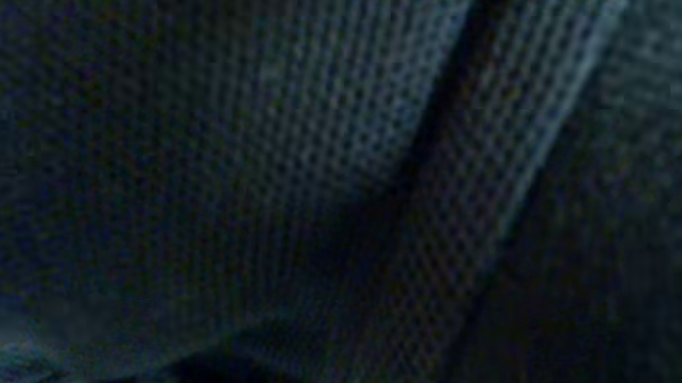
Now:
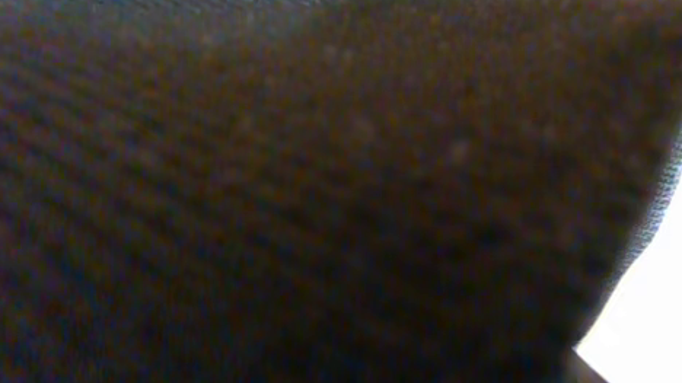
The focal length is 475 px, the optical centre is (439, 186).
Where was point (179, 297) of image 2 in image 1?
out of view
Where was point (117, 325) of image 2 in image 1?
out of view
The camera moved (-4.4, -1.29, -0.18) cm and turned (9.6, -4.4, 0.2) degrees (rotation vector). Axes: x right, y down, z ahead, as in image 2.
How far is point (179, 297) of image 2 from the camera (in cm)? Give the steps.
Match in image 1: out of view, so can't triangulate
Depth by eye ≈ 4.2 cm
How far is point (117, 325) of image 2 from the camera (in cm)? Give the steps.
Match in image 1: out of view, so can't triangulate
Depth by eye ≈ 4.0 cm
